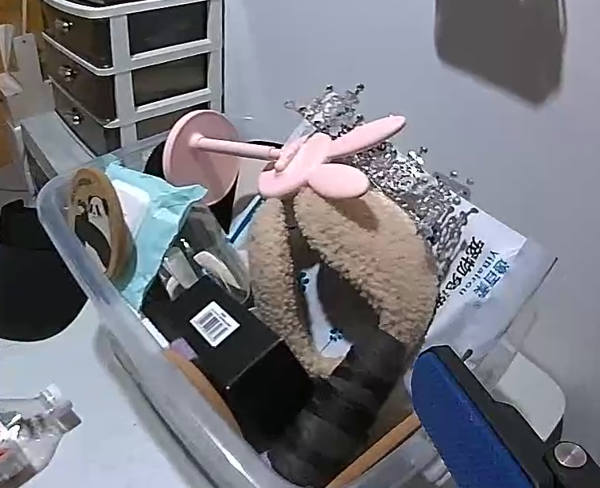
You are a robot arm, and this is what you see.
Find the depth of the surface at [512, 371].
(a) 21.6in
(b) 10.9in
a
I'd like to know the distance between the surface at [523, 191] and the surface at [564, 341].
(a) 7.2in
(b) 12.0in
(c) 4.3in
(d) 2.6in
a
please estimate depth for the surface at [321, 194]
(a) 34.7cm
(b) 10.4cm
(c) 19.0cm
a
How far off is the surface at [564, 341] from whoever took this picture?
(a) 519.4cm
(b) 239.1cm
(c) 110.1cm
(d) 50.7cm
d
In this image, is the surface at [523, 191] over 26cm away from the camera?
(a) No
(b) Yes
b
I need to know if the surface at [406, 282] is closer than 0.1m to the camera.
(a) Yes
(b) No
b
